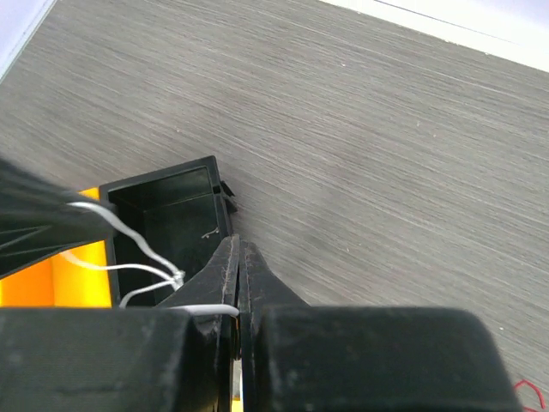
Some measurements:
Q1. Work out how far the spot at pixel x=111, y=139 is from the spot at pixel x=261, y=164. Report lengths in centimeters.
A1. 19

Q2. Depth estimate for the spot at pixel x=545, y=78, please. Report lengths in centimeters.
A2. 41

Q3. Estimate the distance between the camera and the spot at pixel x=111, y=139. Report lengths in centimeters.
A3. 45

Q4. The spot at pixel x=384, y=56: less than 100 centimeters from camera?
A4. yes

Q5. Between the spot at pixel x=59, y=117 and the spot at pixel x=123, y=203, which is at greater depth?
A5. spot at pixel x=59, y=117

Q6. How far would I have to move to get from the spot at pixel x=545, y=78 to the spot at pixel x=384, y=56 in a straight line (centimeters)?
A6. 17

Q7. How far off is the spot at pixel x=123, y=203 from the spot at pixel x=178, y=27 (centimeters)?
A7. 26

